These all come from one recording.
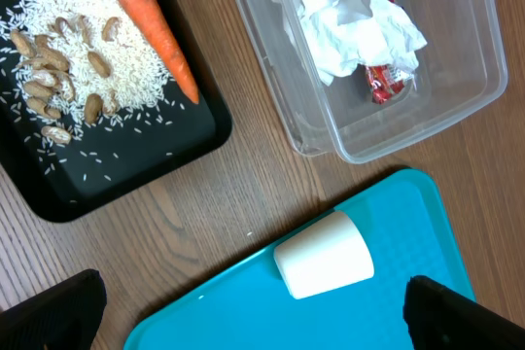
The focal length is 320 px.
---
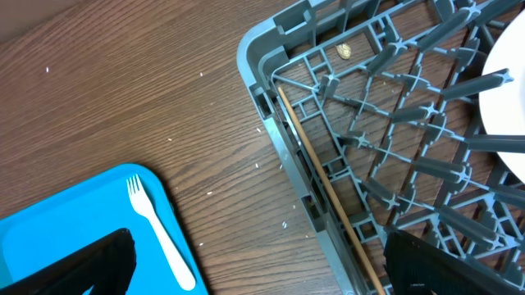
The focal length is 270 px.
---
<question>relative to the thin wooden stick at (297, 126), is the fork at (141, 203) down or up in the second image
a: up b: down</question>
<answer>b</answer>
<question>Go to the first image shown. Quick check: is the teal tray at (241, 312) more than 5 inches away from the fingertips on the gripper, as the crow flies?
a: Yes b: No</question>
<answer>a</answer>
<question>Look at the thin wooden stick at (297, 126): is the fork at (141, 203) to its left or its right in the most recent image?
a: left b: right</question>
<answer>a</answer>
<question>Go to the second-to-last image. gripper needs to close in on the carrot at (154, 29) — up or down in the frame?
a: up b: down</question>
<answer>a</answer>
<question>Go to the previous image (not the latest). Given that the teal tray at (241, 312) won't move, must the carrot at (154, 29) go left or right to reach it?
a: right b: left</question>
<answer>a</answer>
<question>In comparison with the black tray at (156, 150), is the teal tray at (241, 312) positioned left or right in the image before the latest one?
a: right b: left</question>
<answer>a</answer>
